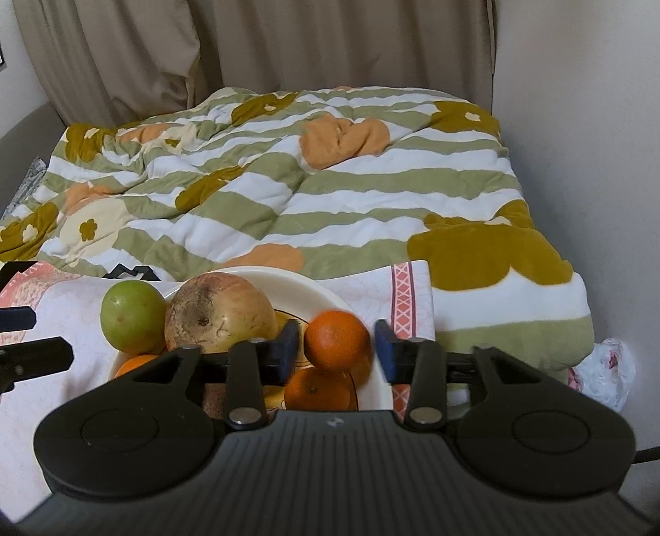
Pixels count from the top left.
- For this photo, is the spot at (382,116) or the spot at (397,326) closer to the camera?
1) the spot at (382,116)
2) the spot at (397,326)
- 2
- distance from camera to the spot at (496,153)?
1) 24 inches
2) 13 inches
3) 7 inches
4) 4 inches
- 1
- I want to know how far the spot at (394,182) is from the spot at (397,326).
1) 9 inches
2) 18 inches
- 2
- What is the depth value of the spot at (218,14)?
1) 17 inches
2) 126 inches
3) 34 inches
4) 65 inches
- 3
